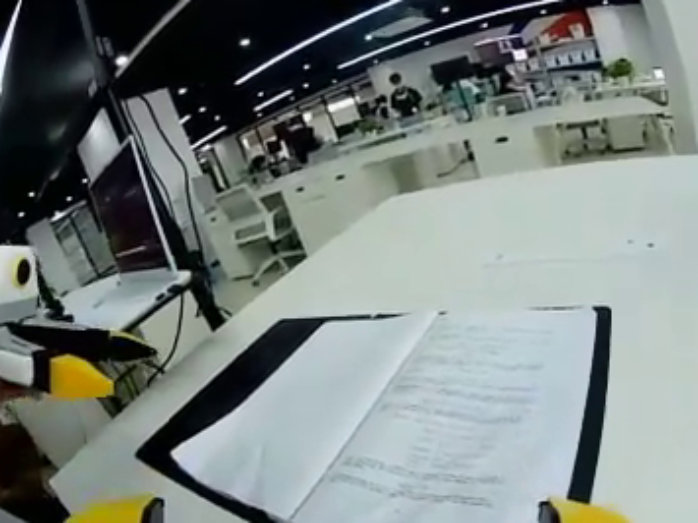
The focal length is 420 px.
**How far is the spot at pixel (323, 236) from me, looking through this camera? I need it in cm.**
306.0cm

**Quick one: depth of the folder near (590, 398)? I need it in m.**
0.272m

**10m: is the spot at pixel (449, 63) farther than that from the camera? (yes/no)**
No

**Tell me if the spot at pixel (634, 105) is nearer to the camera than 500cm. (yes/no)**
Yes

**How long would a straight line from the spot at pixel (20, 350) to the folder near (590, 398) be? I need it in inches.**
16.8in

